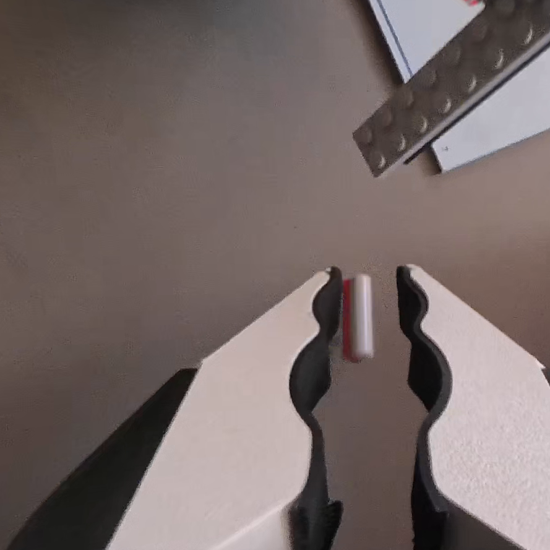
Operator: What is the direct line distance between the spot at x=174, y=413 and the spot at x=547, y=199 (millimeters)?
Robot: 171
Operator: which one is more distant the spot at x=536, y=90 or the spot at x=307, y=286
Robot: spot at x=536, y=90
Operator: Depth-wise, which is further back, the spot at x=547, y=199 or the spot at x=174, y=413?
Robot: spot at x=547, y=199
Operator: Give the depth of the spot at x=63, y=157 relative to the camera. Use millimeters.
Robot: 225
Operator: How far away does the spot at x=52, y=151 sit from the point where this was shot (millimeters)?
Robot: 226
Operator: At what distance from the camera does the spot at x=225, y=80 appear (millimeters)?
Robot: 218
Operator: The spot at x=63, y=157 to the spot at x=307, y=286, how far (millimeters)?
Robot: 142
